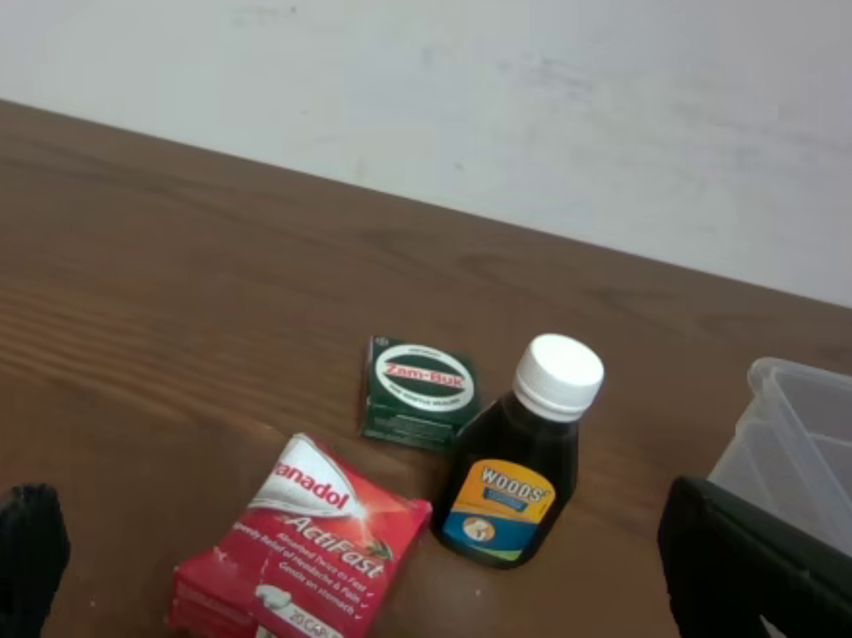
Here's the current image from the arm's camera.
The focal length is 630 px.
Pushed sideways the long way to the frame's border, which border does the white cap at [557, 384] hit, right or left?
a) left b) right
a)
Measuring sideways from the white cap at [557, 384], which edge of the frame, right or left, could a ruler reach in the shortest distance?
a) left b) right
b)
